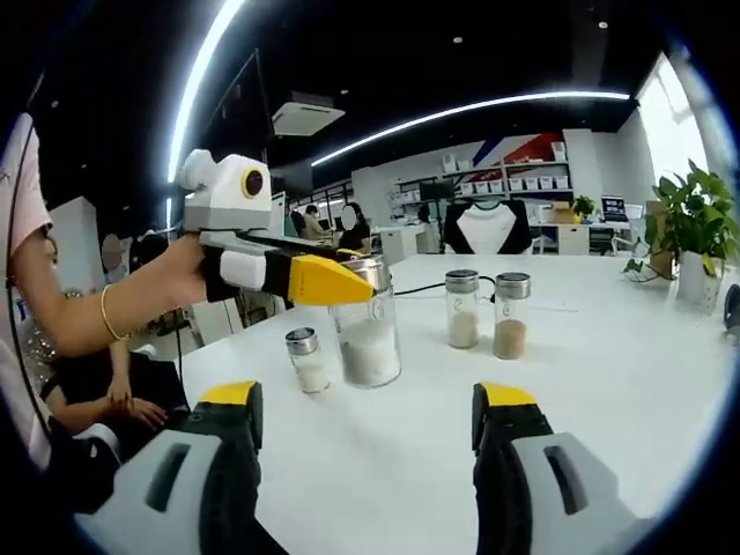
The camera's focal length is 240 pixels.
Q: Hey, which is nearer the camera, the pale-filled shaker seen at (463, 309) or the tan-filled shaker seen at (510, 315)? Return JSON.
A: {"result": "tan-filled shaker"}
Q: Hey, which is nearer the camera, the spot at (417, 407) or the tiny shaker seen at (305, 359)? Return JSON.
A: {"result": "spot at (417, 407)"}
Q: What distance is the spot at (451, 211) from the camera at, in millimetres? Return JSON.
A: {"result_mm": 1244}
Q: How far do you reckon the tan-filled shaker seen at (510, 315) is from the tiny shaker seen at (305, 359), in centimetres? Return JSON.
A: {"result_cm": 28.7}
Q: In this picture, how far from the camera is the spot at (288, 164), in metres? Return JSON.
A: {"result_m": 1.948}
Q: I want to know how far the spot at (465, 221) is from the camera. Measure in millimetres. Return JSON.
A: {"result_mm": 1193}
